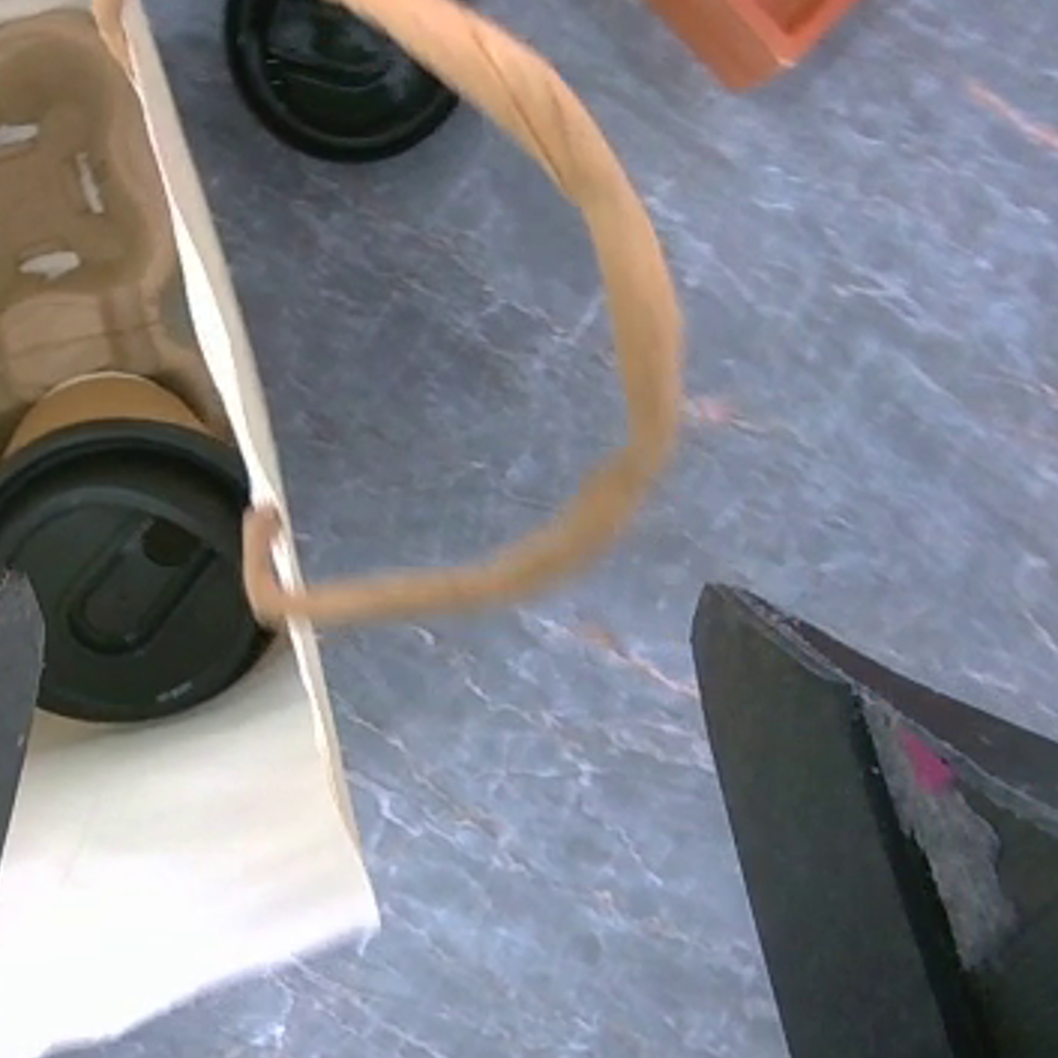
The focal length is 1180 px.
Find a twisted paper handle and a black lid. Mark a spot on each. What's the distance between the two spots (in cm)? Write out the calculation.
Twisted paper handle: pixel (457, 43), depth ≈ 8.9 cm
Black lid: pixel (118, 514), depth ≈ 29.3 cm
Offset across the image ≈ 8.5 cm
Depth offset = 29.3 − 8.9 = 20.4 cm
Distance = √(offset across the image² + depth offset²) = √(8.5² + 20.4²) = 22.1 cm
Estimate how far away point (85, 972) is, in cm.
18.1
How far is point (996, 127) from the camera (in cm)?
46.8
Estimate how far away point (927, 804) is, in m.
0.088
